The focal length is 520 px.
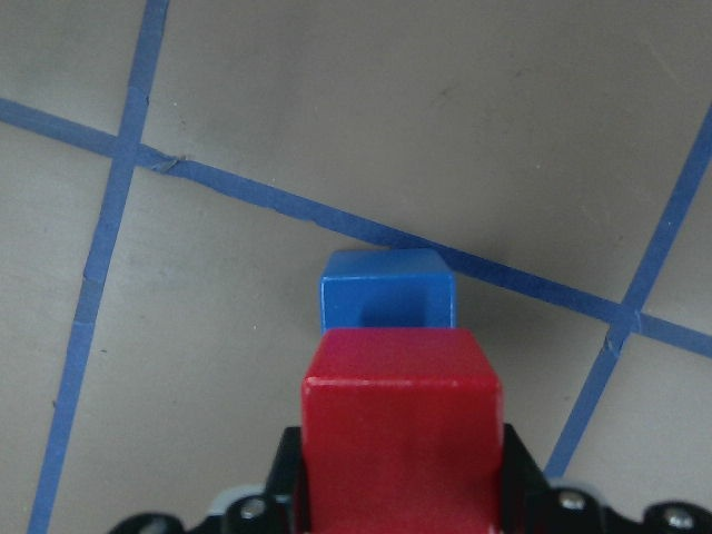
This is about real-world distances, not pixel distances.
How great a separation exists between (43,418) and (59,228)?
0.10 metres

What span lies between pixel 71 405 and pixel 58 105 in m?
0.14

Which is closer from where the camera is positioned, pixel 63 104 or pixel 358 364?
pixel 358 364

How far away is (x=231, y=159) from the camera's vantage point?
22.7 cm

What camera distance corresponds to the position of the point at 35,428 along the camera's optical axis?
256mm

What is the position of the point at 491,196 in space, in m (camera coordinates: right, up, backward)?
(0.059, 0.031, -0.228)

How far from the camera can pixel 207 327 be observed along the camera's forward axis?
0.24 meters

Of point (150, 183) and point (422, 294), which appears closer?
point (422, 294)

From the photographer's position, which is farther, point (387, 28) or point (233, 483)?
point (233, 483)

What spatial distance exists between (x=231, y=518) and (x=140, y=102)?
182 millimetres

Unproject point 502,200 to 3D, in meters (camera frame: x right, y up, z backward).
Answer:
(0.064, 0.029, -0.229)

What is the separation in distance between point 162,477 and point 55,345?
0.276 feet

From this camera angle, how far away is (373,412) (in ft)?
0.43

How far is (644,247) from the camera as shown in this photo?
23.2 cm

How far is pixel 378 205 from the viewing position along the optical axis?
0.23 m

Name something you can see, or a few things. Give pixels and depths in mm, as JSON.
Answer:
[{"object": "red block", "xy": [401, 434], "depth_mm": 130}]

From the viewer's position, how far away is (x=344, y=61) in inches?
8.58

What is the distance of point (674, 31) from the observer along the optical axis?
0.21m
